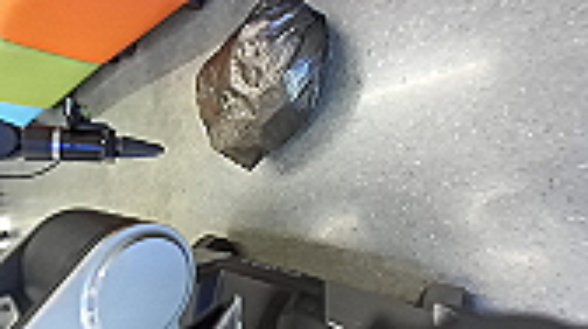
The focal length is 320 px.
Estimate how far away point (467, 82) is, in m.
0.580
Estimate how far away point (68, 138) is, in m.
0.564
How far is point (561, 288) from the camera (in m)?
0.486
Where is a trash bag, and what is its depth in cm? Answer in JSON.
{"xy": [264, 82], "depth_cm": 63.2}
